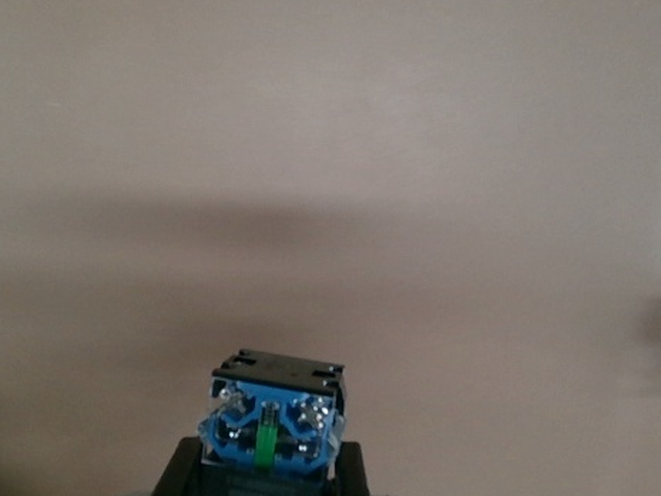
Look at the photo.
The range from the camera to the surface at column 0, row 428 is 0.410 m.
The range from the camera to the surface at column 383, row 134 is 0.389 m.
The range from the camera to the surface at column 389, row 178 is 0.394 m.
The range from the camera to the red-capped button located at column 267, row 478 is 0.136 m.
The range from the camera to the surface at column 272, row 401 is 0.141 m.
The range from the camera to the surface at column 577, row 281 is 0.412 m.
